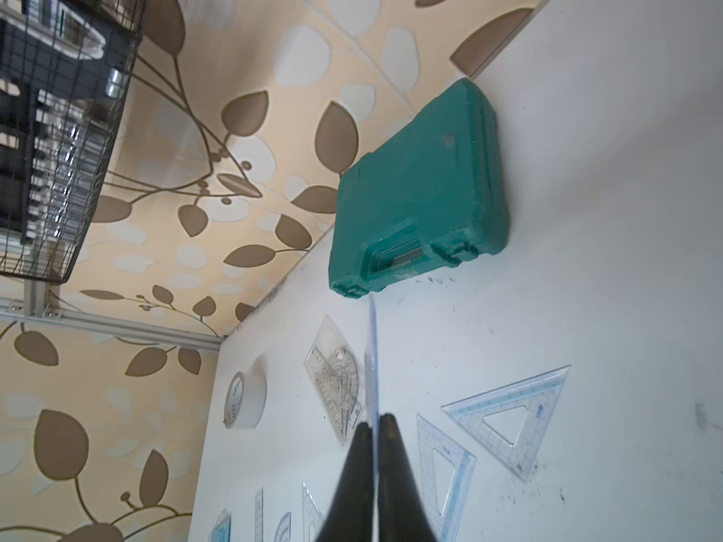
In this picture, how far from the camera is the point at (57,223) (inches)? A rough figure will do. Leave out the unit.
14
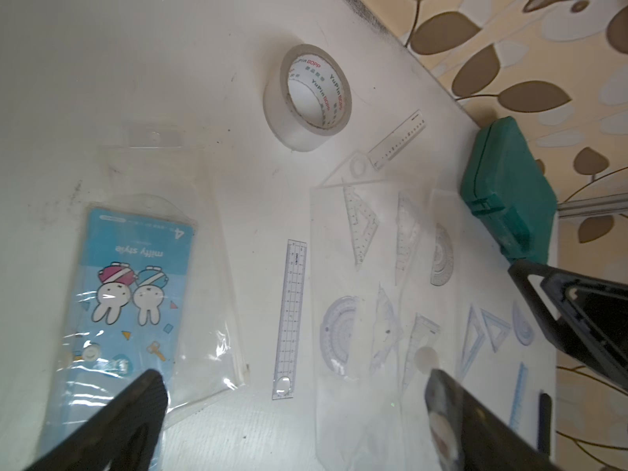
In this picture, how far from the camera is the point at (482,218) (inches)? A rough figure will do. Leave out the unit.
20
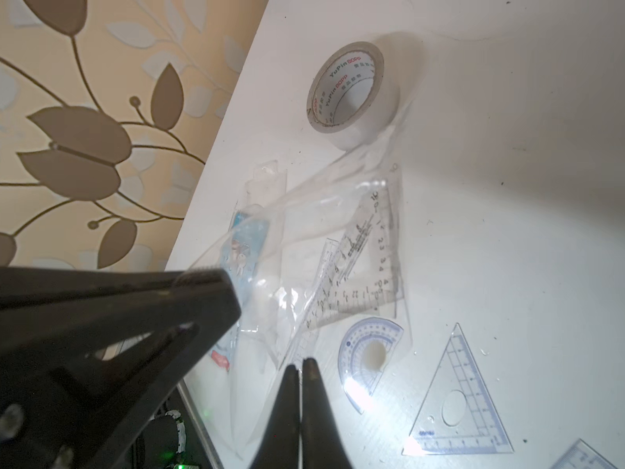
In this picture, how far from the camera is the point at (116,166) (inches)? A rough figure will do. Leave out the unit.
19
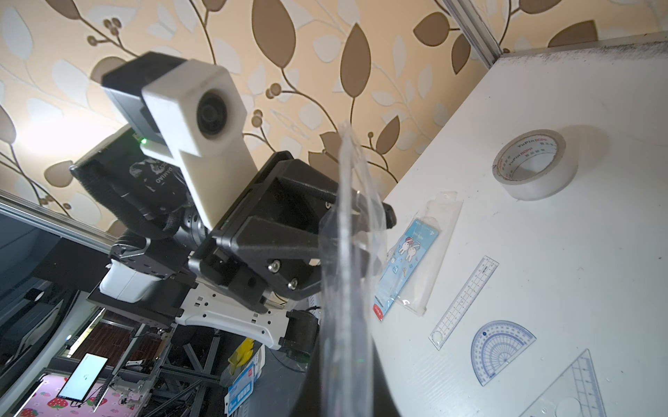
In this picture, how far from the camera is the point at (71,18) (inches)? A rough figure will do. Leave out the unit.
19
